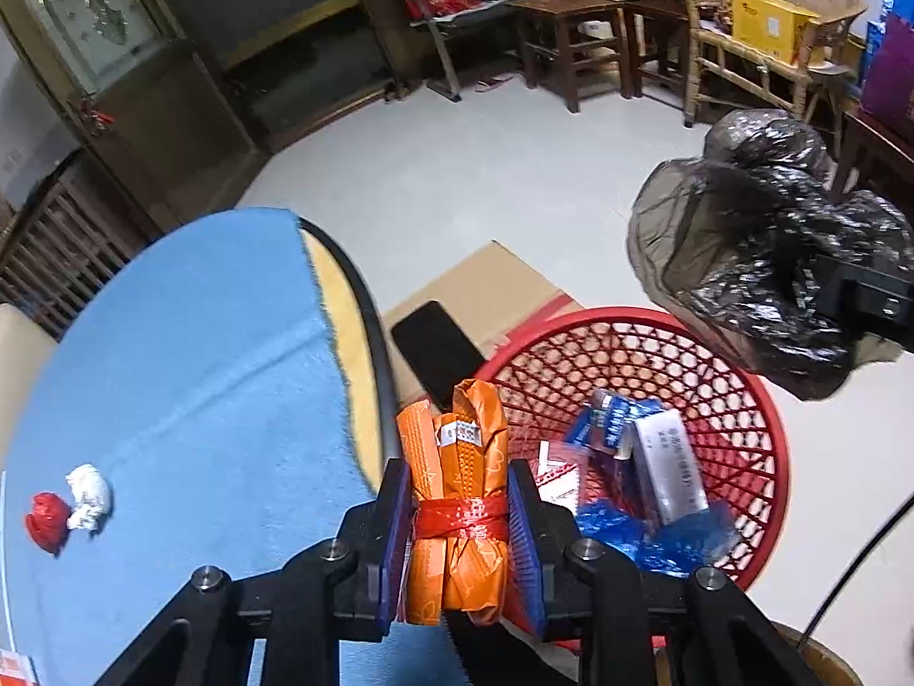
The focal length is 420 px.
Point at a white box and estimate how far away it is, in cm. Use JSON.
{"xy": [667, 458], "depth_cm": 31.0}
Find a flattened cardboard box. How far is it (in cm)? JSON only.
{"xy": [488, 293], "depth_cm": 52.1}
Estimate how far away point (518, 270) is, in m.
0.528
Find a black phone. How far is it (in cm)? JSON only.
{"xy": [436, 350], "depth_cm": 49.2}
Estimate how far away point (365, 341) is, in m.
0.305
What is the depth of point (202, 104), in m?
1.598
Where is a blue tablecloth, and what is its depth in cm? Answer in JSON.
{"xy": [181, 374], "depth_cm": 35.7}
